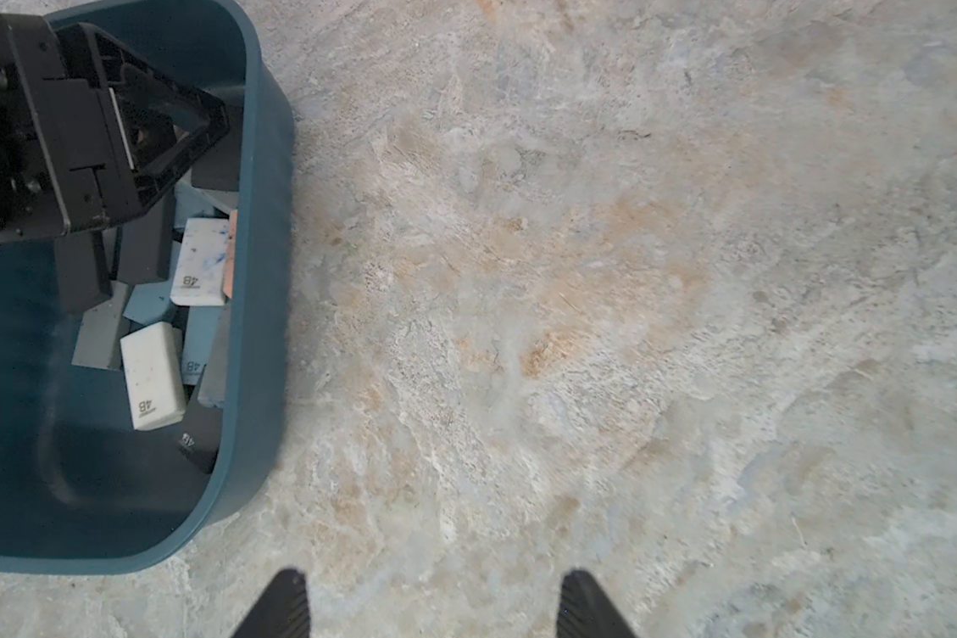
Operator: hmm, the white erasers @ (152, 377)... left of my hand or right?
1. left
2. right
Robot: 1.
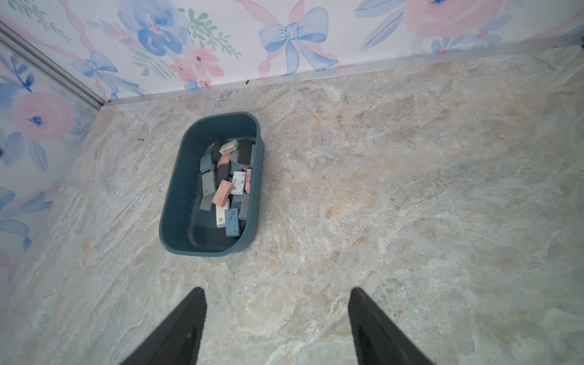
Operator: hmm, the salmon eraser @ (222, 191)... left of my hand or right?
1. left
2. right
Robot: 1.
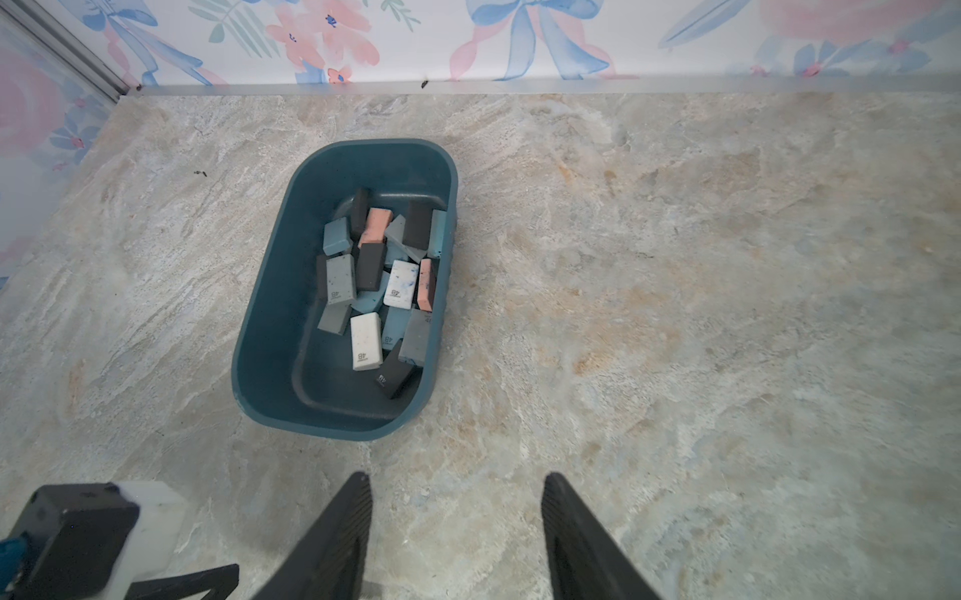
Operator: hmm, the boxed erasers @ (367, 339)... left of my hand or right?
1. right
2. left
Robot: 2.
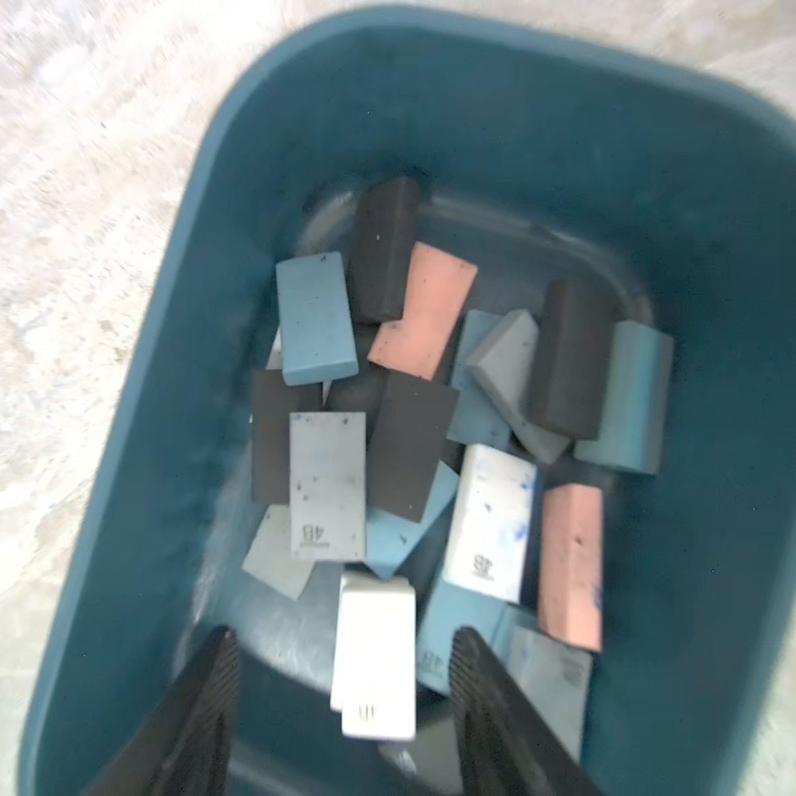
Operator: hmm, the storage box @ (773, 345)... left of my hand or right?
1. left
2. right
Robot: 2.
